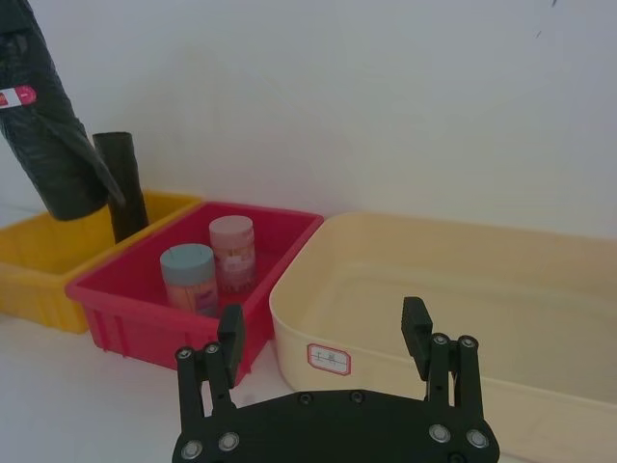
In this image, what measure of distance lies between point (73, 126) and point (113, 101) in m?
0.333

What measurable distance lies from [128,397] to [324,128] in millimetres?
347

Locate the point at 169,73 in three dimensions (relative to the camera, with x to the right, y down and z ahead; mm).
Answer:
(-185, -207, 494)

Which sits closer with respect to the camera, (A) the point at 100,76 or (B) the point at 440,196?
(B) the point at 440,196

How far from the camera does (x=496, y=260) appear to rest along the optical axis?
0.442m

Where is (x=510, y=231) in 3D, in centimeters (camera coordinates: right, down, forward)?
(22.7, -0.1, 42.7)

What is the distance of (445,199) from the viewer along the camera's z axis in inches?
17.68

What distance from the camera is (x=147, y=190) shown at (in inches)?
22.67

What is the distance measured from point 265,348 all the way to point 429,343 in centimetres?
24.4

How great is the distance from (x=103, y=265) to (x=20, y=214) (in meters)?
0.428

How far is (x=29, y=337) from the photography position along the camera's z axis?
0.378 metres

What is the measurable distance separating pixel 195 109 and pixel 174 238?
0.177 m

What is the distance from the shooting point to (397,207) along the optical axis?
18.54 inches

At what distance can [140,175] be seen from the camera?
0.575m

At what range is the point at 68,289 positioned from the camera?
33.3 cm

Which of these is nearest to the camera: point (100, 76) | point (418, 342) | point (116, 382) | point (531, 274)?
point (418, 342)

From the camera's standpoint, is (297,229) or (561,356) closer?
(561,356)

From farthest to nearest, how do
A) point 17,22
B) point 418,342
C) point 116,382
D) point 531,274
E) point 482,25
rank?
point 531,274
point 482,25
point 116,382
point 17,22
point 418,342

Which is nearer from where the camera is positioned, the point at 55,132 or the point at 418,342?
the point at 418,342

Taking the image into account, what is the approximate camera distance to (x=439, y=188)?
44.7 cm

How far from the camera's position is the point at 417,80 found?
0.407m

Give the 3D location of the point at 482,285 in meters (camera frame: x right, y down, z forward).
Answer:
(0.206, 0.065, 0.451)

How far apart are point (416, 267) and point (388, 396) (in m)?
0.376
